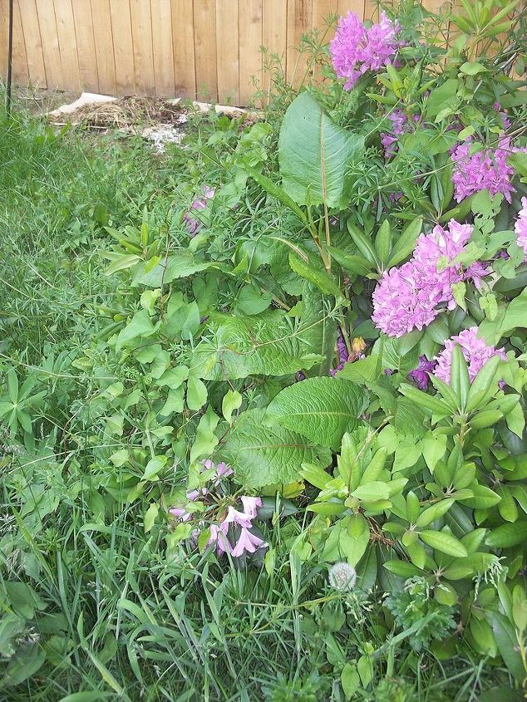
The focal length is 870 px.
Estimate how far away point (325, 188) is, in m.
1.356
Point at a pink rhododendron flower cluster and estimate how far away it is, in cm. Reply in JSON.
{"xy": [423, 282], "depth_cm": 122.2}
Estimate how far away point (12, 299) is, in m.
1.704
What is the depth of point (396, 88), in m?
1.318
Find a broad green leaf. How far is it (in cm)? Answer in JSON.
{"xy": [253, 348], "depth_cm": 128.1}
